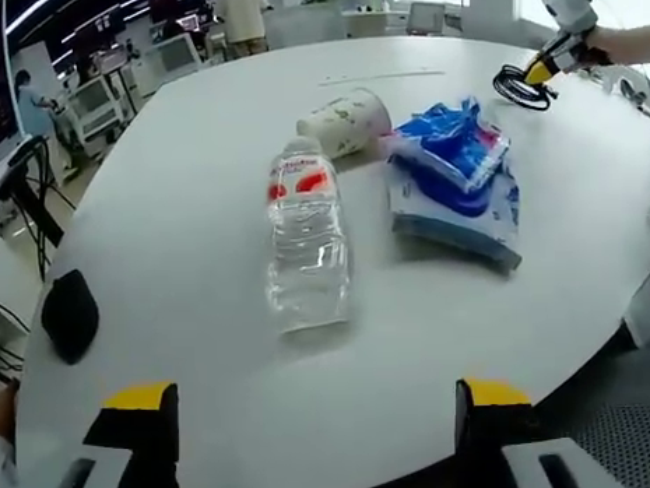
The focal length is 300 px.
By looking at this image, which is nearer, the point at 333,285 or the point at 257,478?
the point at 257,478

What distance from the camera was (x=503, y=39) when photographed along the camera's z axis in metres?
1.23

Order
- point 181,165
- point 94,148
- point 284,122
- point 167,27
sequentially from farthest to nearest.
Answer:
point 94,148 > point 167,27 > point 284,122 > point 181,165

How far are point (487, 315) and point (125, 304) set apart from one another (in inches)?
11.20

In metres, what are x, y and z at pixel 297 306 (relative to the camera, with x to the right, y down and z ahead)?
(-0.017, 0.039, 0.179)

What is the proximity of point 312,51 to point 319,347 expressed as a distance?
0.94 metres

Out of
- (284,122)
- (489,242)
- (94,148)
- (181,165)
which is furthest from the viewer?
(94,148)

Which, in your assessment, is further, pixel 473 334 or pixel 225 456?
pixel 473 334

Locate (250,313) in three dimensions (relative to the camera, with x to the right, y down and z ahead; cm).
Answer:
(-5.1, 4.8, 19.5)

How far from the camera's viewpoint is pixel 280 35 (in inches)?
53.53

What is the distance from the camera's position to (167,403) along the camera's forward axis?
76 mm

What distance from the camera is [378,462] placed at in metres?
0.12

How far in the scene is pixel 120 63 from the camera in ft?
7.24

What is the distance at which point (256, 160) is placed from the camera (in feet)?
1.09

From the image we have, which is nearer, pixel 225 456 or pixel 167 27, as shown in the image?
pixel 225 456

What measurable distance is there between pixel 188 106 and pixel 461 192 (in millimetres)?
595

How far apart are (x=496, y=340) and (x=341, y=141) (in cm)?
22.2

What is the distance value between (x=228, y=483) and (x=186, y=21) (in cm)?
365.2

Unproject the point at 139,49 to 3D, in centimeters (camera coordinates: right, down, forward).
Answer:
(-203.5, -219.2, 225.8)

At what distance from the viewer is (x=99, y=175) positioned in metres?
0.41

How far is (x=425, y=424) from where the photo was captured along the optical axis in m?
0.13

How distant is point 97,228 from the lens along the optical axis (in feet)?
0.96

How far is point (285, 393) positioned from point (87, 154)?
3.74 metres
